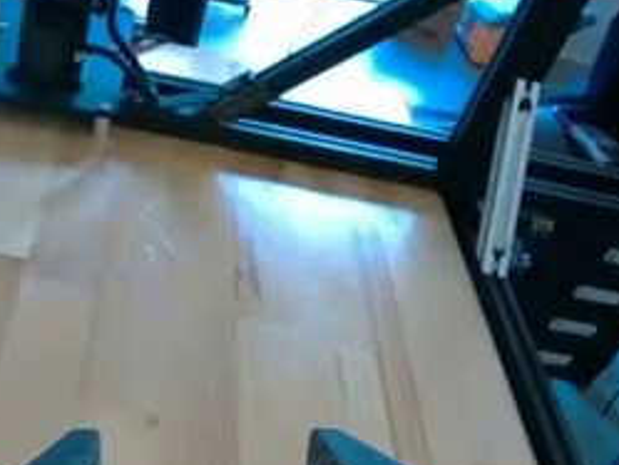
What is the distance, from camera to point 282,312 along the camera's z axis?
0.561 m

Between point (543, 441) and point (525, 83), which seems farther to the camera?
point (525, 83)

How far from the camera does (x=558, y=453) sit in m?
0.535

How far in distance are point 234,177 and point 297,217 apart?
6.3 cm

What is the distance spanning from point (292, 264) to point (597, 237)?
0.325 m

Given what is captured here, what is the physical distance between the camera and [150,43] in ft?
2.682

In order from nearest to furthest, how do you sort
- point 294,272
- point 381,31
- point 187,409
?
1. point 187,409
2. point 294,272
3. point 381,31

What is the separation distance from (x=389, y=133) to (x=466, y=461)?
34.9 centimetres

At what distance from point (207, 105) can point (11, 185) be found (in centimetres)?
19.1

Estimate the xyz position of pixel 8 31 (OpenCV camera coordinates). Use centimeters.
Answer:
(-26.3, -17.9, 68.8)

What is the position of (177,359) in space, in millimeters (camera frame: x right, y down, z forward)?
(-82, 78, 492)

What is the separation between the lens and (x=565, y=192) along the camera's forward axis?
2.561 ft

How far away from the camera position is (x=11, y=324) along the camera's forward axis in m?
0.467

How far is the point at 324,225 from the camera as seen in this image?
665 millimetres

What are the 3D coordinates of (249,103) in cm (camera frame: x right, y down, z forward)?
(-5.3, -10.8, 69.5)

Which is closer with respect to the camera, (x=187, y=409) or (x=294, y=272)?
(x=187, y=409)

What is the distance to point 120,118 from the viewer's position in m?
0.681

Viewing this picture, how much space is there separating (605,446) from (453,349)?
144.6cm

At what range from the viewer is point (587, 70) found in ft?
5.204

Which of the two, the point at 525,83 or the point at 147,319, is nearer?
the point at 147,319

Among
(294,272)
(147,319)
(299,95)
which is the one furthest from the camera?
(299,95)

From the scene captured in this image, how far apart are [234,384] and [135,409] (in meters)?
0.069

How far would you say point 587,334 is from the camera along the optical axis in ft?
2.833
